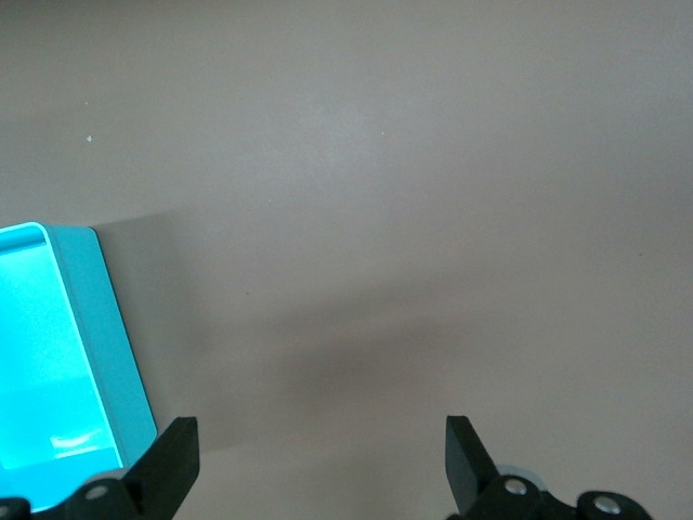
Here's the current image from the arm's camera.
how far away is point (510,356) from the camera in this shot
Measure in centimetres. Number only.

57.2

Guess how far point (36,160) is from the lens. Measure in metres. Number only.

0.525

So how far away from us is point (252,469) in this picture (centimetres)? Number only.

59.2

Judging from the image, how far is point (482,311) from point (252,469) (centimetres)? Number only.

39.0

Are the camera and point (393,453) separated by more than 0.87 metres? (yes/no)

No.

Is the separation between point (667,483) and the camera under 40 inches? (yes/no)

Yes.

